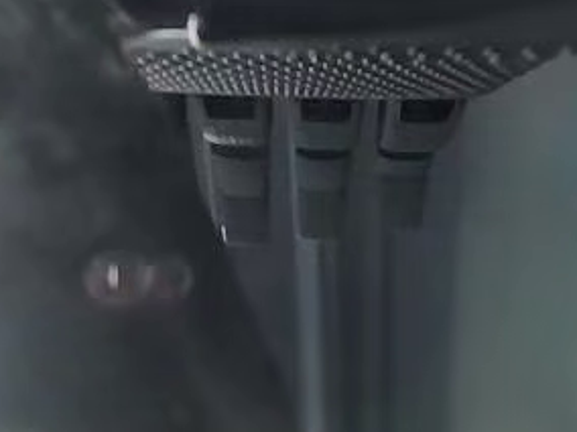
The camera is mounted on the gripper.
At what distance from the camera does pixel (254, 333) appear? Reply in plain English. Pixel (254, 333) is at a depth of 6.2 cm.
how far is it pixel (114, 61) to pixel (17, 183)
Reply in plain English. Pixel (114, 61) and pixel (17, 183) are 1.3 cm apart.
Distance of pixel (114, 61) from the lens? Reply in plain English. Pixel (114, 61) sits 5.2 cm from the camera.
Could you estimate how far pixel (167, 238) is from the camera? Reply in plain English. The distance between the lens and pixel (167, 238) is 5.5 cm.
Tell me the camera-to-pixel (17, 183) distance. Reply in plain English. Relative to the camera, pixel (17, 183) sits at a depth of 5.1 cm.
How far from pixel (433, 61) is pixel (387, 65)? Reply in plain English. The distance of pixel (387, 65) from pixel (433, 61) is about 0.5 cm.
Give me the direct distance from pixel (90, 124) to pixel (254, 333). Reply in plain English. The direct distance between pixel (90, 124) and pixel (254, 333) works out to 2.6 cm.
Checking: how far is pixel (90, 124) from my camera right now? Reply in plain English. The distance from the camera to pixel (90, 124) is 5.2 cm.
